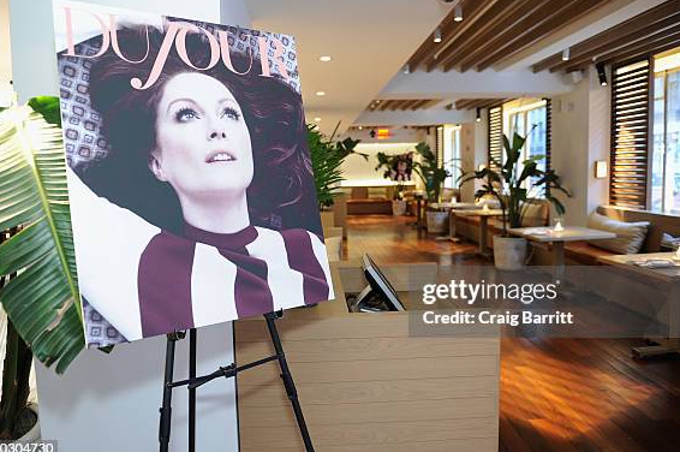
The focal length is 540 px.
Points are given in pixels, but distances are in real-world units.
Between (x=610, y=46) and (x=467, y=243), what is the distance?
4.97 meters

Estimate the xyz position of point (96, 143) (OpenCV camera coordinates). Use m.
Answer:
(-0.61, -0.20, 1.33)

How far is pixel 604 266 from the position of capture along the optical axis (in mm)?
5718

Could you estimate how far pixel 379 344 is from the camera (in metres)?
2.14

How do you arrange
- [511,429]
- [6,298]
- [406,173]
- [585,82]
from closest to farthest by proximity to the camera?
[6,298], [511,429], [585,82], [406,173]

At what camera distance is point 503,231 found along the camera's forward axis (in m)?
7.51

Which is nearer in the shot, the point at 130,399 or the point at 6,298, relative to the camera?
the point at 6,298

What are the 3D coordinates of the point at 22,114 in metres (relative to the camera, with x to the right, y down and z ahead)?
(-0.92, -0.32, 1.55)

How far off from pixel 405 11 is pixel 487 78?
422 centimetres

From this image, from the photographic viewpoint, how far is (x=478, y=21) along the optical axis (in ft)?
15.5

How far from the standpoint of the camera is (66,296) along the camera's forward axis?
4.50ft

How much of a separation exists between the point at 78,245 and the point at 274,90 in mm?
750

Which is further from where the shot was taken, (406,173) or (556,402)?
(406,173)

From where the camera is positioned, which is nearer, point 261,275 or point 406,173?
point 261,275

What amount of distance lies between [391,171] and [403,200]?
1.14m

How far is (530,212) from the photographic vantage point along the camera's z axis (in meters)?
8.28

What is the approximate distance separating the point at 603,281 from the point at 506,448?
12.3ft

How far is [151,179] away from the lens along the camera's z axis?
4.58 ft

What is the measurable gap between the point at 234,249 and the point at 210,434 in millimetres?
994

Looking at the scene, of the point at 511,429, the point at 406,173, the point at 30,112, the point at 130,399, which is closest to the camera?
the point at 30,112

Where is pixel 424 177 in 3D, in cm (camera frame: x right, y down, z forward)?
(186, -107, 1174)

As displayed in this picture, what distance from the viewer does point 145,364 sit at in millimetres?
2003

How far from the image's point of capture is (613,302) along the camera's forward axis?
557cm
